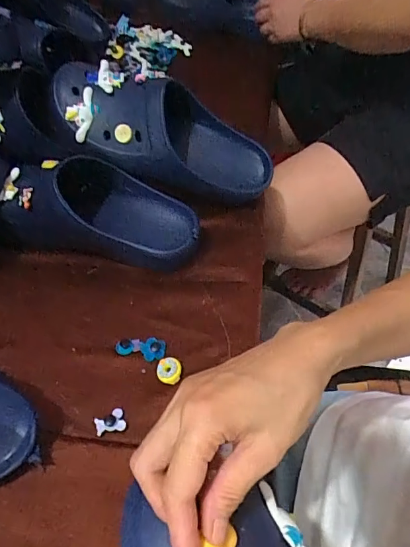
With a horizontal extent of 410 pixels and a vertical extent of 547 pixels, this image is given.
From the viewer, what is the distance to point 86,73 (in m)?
0.54

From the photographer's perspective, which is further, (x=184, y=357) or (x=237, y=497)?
(x=184, y=357)

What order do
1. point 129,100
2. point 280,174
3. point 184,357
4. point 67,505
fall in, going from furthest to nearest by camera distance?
point 280,174, point 129,100, point 184,357, point 67,505

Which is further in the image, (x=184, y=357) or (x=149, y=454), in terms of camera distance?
(x=184, y=357)

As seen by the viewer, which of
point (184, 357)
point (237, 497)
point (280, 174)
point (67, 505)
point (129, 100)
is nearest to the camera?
point (237, 497)

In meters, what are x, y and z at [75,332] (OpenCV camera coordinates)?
(-0.138, 0.062, 0.467)

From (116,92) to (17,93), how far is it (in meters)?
0.12

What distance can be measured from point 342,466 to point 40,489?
29.7 cm

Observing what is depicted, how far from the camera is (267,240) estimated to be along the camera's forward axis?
68.7 cm

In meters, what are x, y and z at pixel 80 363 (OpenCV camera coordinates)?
(-0.126, 0.090, 0.441)

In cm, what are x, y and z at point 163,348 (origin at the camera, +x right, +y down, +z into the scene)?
(-4.2, 7.5, 44.0)

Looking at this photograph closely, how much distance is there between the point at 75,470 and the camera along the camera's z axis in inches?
14.58

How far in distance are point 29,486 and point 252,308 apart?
0.27 meters

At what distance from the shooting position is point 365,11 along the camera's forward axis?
27.67 inches

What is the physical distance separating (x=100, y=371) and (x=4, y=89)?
369 millimetres

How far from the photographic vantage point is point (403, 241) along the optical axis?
46.32 inches

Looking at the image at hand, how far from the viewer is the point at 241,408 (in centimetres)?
23.1

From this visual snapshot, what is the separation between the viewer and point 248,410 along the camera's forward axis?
23.2 cm

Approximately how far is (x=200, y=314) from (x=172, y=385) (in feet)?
0.28

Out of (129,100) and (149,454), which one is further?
(129,100)

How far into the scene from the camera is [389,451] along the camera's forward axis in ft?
1.48

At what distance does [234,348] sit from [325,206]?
0.36 m

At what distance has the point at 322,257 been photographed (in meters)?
0.78
